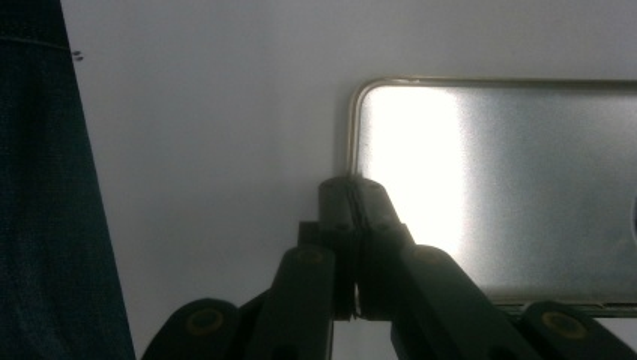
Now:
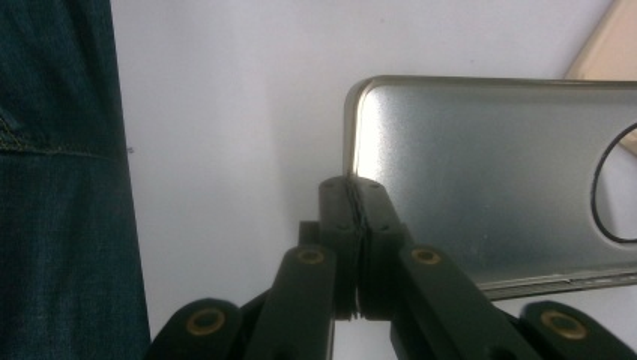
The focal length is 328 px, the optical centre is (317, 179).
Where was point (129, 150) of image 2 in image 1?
[76, 56]
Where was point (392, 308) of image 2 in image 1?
on the gripper
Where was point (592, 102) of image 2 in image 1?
out of view
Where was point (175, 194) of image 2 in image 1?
[152, 136]
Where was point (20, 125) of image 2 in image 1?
out of view
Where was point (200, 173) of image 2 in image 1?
[191, 108]
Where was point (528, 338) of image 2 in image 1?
on the gripper
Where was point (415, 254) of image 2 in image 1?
on the gripper
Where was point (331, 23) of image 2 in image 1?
out of view
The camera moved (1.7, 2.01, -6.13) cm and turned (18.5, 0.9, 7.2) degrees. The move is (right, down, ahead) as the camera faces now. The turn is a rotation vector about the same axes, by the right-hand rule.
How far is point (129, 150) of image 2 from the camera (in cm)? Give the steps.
Same point in image 1: (76, 56)
Lens distortion: small
Without the rotation = (76, 56) rotated by (-18.5, -0.9, -7.2) degrees = (74, 196)
Parallax in x = 74 - 129 = -55 px
Pixels from centre = 74 - 317 = -243 px
Depth = (focal length × move right - pixels from centre × move ahead) / parallax = (328 × 1.7 - (-243) × (-6.13)) / (-55) = (557.6 - 1489.59) / (-55) = -931.99 / (-55) = 16.9 cm
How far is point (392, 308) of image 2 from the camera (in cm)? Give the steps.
Same point in image 1: it moves with the camera, so can't triangulate
Estimated depth ≈ 7.6 cm
